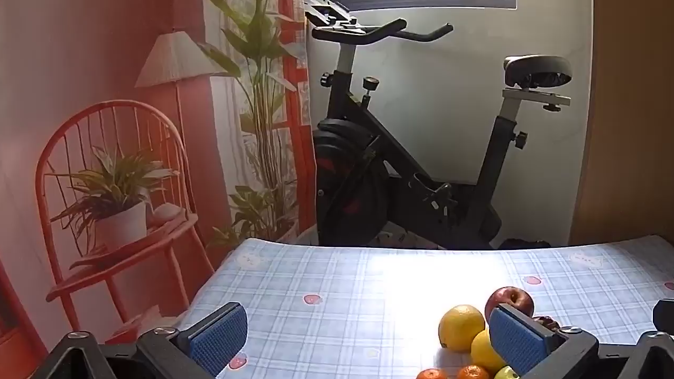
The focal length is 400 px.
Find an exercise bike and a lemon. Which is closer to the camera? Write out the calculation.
Exercise bike: pixel (358, 195), depth ≈ 143.8 cm
Lemon: pixel (461, 322), depth ≈ 45.7 cm
Depths: 45.7 < 143.8
Answer: lemon
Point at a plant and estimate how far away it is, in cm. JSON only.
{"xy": [123, 181], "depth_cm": 77.7}
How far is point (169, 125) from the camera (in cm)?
85.7
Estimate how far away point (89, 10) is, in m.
0.593
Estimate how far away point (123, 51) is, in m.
0.697
